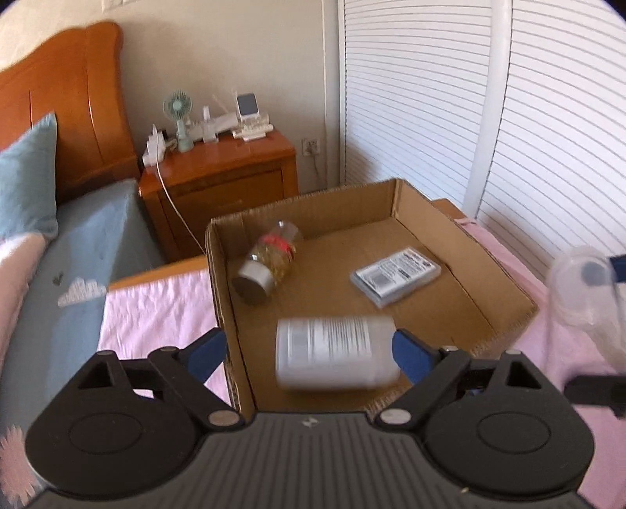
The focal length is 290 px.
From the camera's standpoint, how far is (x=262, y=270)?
27.3 centimetres

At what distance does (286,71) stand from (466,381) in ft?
3.968

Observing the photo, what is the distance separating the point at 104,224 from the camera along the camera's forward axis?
1.991 ft

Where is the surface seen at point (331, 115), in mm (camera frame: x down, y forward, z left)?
(-641, 1152, -95)

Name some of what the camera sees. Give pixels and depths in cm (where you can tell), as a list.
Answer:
- open brown cardboard box [465,250]: 27.1 cm
- white labelled bottle [336,352]

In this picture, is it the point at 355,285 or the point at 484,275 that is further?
the point at 355,285

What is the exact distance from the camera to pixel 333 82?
1.050 m

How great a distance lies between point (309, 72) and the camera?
1.009 meters

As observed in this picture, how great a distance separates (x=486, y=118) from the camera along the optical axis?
1.551ft

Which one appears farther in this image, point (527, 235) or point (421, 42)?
point (421, 42)

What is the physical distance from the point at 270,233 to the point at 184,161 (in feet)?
2.123

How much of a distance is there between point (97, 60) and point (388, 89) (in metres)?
0.961

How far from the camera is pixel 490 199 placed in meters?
0.549

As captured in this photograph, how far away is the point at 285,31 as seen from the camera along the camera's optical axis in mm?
861

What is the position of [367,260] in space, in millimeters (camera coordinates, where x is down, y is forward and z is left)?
(-3, 335, -67)

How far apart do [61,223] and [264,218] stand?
2.474 feet

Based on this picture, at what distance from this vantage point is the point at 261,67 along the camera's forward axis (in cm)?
93.2

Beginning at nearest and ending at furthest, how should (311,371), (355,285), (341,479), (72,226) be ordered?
(341,479)
(311,371)
(355,285)
(72,226)
